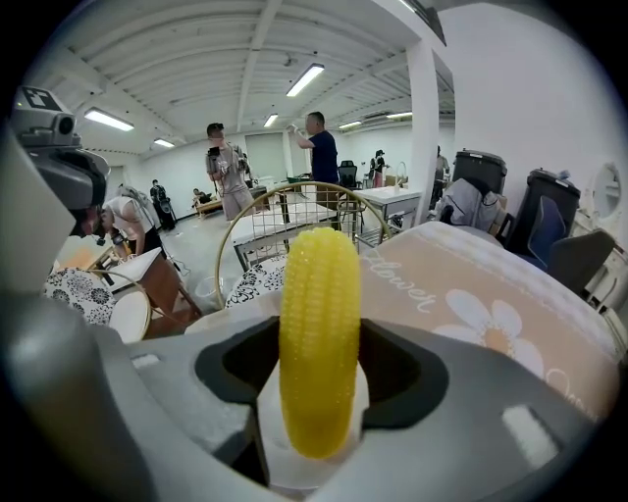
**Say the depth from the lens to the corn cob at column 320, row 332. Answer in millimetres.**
Measured from the camera, the corn cob at column 320, row 332 is 69 mm away.

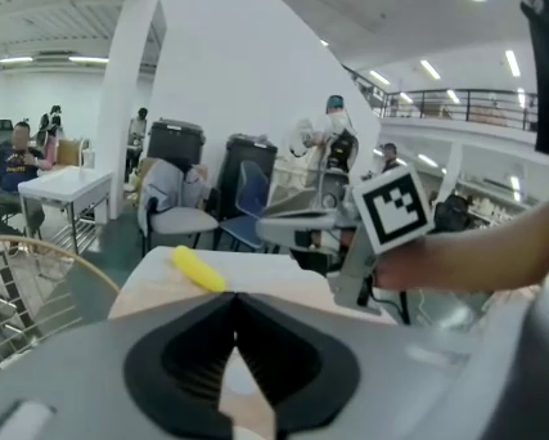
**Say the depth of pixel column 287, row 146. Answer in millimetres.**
Measured from the camera, pixel column 287, row 146 is 2893 mm away.

